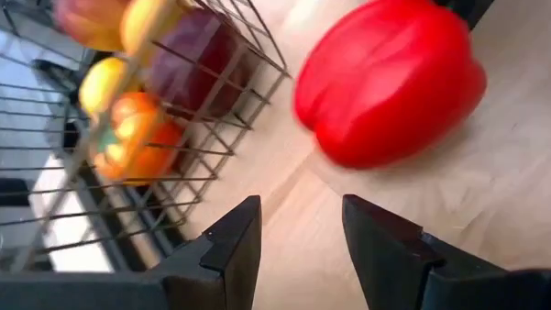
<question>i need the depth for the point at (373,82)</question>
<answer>Maybe 4.7 inches.</answer>
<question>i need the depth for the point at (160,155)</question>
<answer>Maybe 9.4 inches.</answer>
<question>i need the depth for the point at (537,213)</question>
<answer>Maybe 5.7 inches.</answer>
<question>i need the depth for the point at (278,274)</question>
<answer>Maybe 8.3 inches.</answer>
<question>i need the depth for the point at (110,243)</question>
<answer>Maybe 11.1 inches.</answer>
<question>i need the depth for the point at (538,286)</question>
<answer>Maybe 1.4 inches.</answer>
